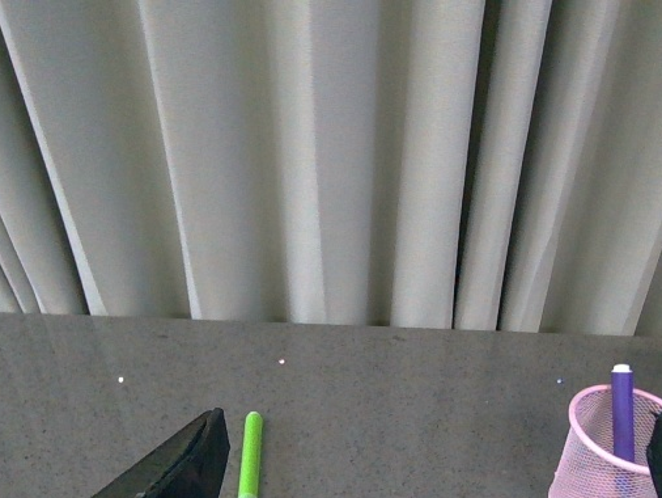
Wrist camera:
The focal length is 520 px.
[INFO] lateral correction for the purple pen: right
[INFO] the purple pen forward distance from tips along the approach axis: 24.3 centimetres
